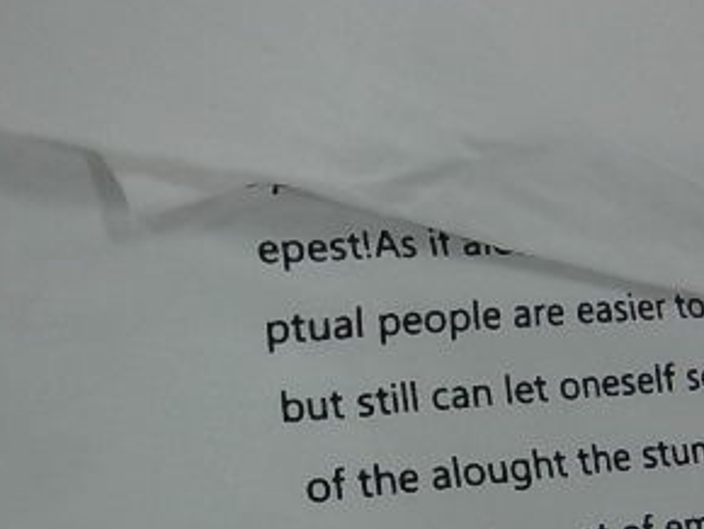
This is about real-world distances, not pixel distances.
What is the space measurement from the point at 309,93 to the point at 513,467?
0.121m

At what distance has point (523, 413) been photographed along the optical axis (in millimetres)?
325

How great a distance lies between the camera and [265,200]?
1.031ft

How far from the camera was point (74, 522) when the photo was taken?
0.273 metres

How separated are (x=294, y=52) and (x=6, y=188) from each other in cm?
9.3

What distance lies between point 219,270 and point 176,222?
0.057 ft

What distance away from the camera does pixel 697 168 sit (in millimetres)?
371

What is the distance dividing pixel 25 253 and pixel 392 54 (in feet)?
0.409

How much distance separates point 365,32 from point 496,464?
13.2 cm

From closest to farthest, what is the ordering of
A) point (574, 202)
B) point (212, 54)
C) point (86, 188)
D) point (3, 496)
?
point (3, 496) → point (86, 188) → point (212, 54) → point (574, 202)

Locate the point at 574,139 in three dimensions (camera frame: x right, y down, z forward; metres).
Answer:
(0.068, -0.038, 0.356)

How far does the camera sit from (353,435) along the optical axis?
1.002ft

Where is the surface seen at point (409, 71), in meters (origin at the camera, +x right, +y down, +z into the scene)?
(0.016, -0.056, 0.342)

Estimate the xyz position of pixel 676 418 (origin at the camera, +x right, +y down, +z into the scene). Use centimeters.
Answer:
(9.7, 4.7, 34.3)

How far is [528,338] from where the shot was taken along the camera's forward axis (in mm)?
333

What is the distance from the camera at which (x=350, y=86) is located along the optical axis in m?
0.332

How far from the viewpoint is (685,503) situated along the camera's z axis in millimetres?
336

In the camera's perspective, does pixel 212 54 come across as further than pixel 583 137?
No

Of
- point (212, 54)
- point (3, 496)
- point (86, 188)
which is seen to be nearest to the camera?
point (3, 496)

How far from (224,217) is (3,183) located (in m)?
0.059

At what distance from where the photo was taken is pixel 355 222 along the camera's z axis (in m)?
0.323

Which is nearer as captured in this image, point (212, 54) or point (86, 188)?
point (86, 188)

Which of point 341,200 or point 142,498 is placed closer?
point 142,498
